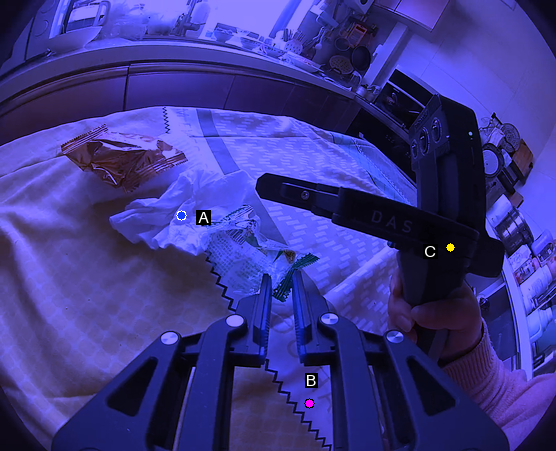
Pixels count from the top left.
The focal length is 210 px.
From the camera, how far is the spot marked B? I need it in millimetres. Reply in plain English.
It's about 106 millimeters away.
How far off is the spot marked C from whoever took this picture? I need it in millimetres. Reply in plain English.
Looks like 78 millimeters.
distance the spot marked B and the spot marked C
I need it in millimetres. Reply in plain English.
Roughly 128 millimeters.
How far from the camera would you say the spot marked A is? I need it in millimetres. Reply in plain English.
Roughly 139 millimeters.
